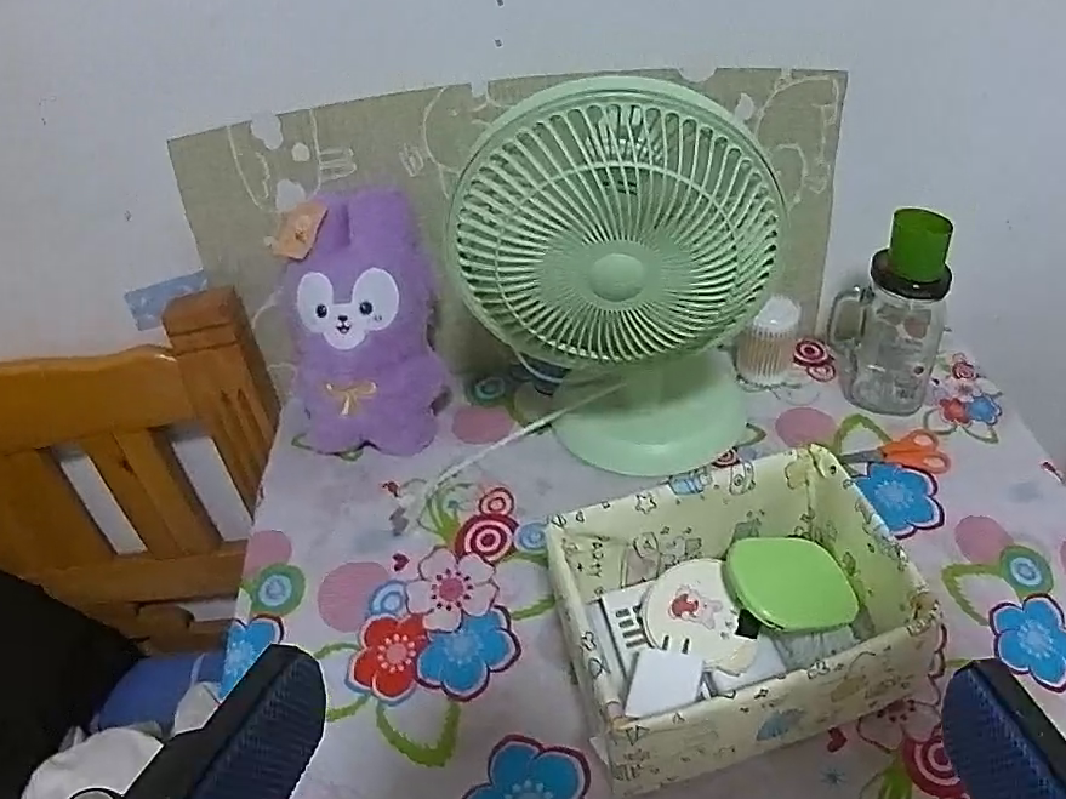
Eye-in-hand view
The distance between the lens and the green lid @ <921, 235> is 55.6 centimeters.
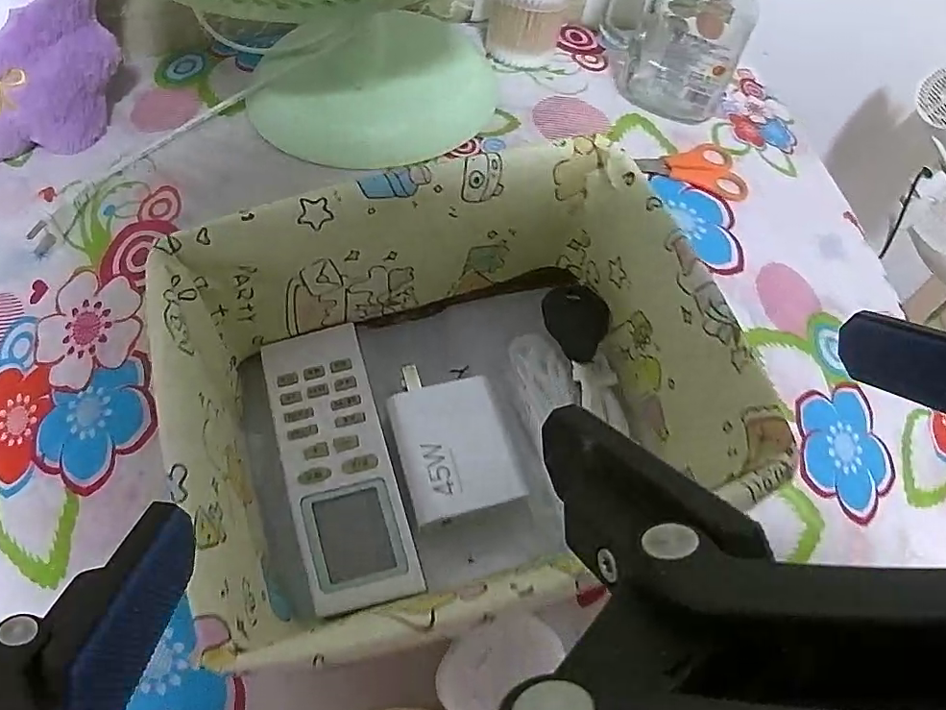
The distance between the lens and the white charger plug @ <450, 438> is 23.4 centimeters.
